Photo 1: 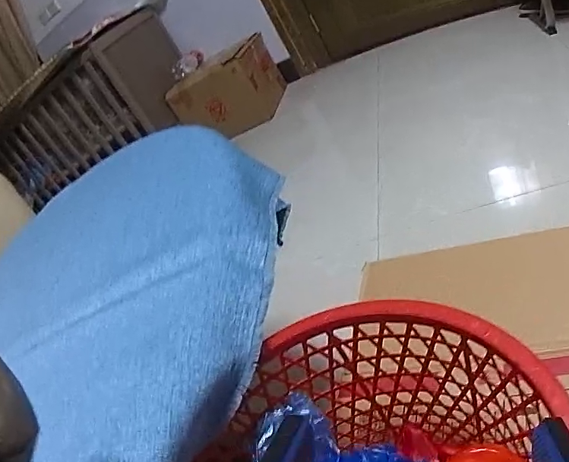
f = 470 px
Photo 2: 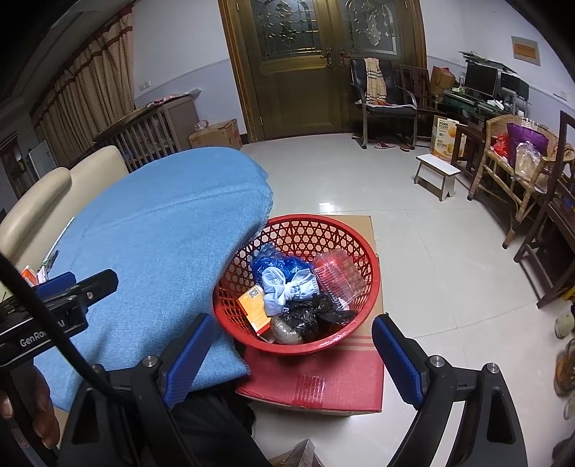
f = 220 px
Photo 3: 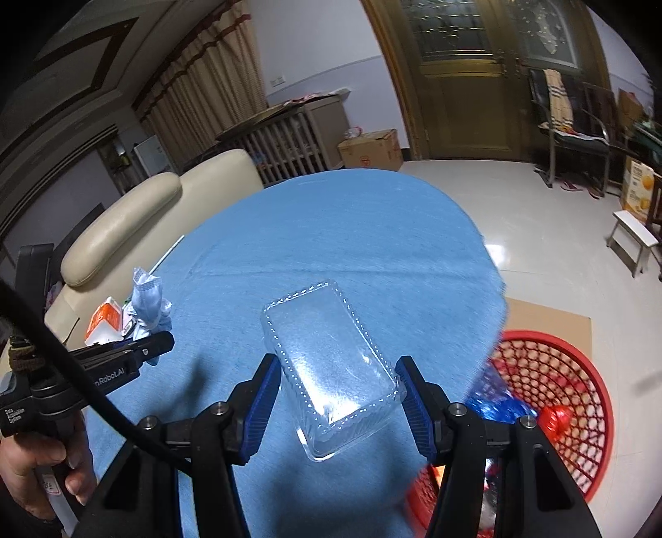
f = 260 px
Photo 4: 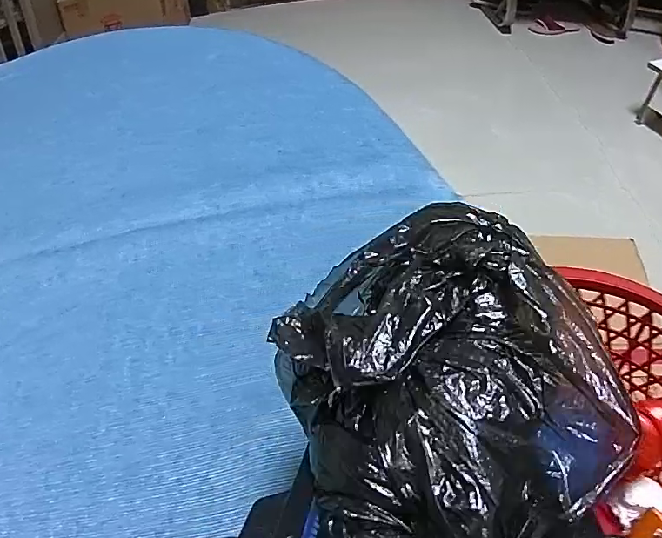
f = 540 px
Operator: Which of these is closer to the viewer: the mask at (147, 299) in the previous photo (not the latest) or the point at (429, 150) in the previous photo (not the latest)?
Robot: The mask at (147, 299) in the previous photo (not the latest).
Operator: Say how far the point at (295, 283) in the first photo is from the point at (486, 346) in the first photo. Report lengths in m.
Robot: 1.05 m.
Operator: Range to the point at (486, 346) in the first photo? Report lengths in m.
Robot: 0.21 m.
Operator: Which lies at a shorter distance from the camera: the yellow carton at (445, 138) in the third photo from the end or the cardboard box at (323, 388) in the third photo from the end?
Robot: The cardboard box.
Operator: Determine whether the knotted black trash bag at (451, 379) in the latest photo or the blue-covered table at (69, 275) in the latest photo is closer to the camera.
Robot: The knotted black trash bag.
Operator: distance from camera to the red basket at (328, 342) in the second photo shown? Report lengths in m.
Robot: 0.23 m.
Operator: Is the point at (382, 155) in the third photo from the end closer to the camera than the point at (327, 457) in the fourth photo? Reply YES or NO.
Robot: NO.
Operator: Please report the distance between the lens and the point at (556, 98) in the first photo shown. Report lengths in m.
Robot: 1.27 m.
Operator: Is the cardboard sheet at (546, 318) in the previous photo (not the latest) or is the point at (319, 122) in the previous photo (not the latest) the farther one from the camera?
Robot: The point at (319, 122) in the previous photo (not the latest).
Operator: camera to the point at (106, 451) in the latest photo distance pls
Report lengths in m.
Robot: 0.21 m.
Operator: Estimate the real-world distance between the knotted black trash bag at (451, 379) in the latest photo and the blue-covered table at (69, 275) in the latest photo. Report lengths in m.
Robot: 0.26 m.
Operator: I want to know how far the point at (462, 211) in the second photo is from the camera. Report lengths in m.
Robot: 1.14 m.
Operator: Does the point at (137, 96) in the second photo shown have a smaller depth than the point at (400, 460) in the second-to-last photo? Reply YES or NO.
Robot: NO.
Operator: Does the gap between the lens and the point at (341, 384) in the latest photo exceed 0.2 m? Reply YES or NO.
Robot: NO.
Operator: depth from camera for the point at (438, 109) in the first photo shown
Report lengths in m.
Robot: 1.56 m.
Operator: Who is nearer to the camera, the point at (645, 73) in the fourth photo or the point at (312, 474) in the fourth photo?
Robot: The point at (312, 474) in the fourth photo.
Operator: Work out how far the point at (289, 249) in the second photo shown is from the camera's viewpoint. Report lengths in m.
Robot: 0.42 m.
